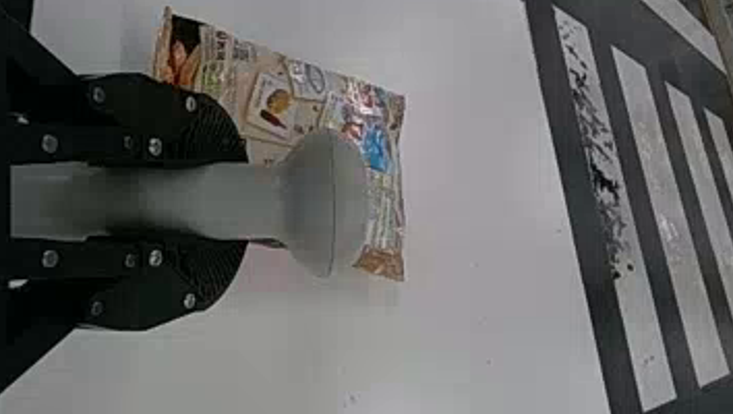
camera to the spot at (686, 3) distance pls
Use feet. Digits only. 16.1
I'm checking: the spot at (402, 21) further than 0.67 feet from the camera? Return a boolean. true
Estimate how far from the lens the spot at (514, 189) is. Use feet. Digits only. 1.8
Checking: how far is the spot at (632, 272) from my camera right now in feet? Digits only. 7.7
Estimate the camera's range to the spot at (707, 301). Use feet. Digits only. 9.4
What's the depth of the spot at (659, 23) in this frame in feet? Digits only. 13.1
The spot at (566, 189) — depth in feet? Digits only. 7.0
Find the real distance, not the image one, between the spot at (659, 23) and the spot at (707, 301). Use feet. Digits only. 8.6
